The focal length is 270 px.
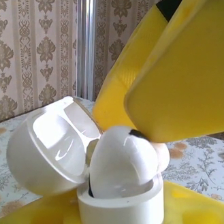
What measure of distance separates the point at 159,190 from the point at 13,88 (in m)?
0.685

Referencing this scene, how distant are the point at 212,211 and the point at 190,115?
27 millimetres

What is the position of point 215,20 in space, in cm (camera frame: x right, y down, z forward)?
(2.1, -1.8, 5.2)

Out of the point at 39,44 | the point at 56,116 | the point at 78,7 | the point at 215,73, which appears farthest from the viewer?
the point at 78,7

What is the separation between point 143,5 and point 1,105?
45.8cm

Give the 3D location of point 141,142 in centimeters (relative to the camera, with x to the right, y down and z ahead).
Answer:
(0.7, 0.7, 6.4)

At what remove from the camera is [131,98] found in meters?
0.068

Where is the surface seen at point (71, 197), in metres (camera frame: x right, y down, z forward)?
(-0.011, 0.023, 0.074)

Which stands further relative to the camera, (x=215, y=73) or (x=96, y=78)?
(x=96, y=78)

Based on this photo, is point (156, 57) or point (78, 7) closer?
point (156, 57)

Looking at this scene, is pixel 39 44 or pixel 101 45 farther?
pixel 101 45

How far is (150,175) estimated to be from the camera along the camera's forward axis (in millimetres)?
63

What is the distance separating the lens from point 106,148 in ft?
0.206

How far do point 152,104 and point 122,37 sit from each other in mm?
747

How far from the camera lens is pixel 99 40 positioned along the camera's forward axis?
0.829 metres

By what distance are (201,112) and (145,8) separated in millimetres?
713

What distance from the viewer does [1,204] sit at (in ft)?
1.338

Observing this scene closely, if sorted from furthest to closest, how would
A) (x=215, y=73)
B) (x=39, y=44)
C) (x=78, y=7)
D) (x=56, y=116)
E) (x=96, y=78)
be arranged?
(x=96, y=78)
(x=78, y=7)
(x=39, y=44)
(x=56, y=116)
(x=215, y=73)

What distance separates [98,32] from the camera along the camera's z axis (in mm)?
821

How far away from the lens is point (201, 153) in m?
0.574

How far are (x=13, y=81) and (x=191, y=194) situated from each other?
674 mm

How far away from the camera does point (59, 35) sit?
768 mm

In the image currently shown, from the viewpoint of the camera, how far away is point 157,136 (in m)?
0.069
